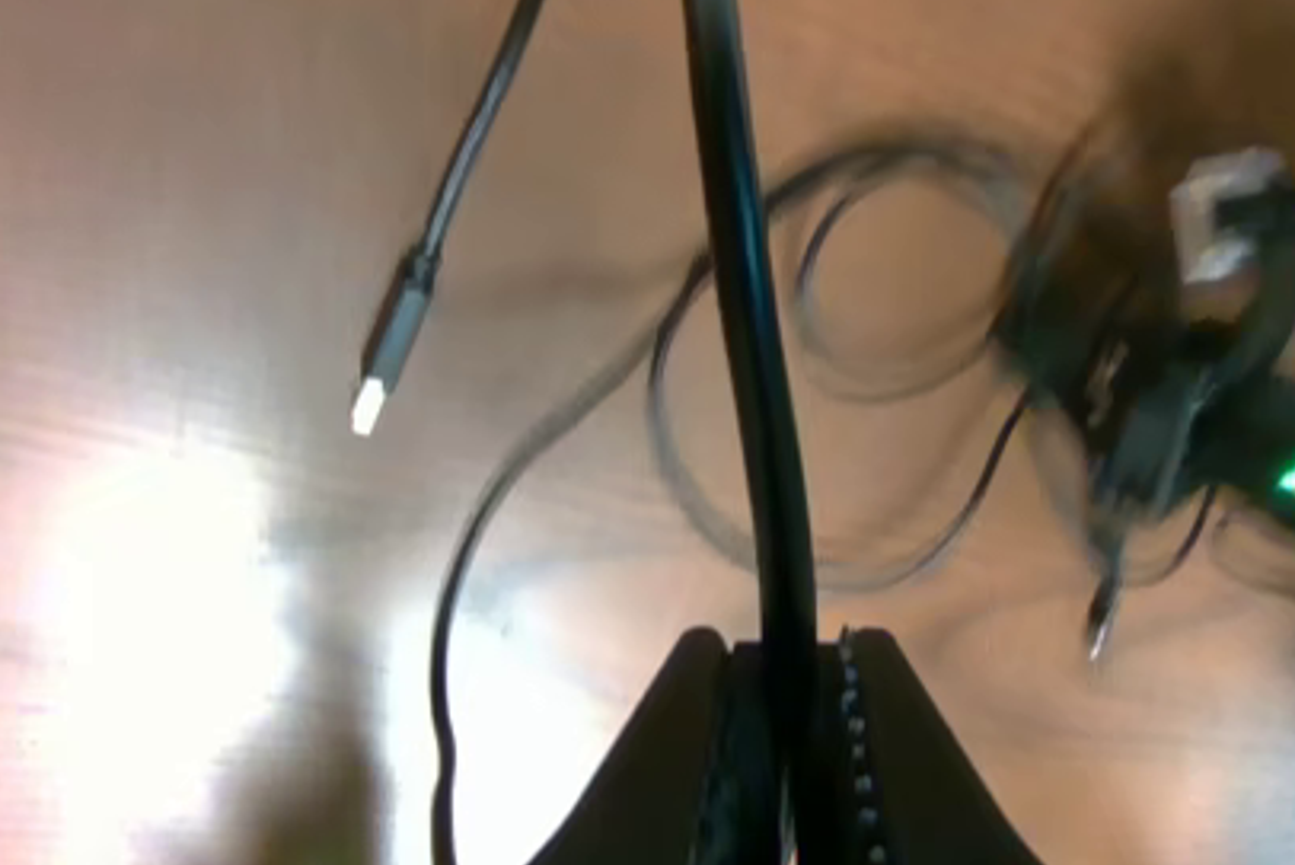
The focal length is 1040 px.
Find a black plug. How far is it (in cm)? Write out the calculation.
Position in the image: (403, 314)
Edge pixels: (356, 431), (424, 255)
Span in the image = √((424 - 356)² + (431 - 255)²) = 189 px
Actual span ≈ 6.9 cm
Depth = focal length · actual span / span in the image = 1040 · 6.9 / 189 = 38.0 cm
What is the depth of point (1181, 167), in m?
0.493
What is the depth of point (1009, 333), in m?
0.474
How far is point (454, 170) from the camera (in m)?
0.378
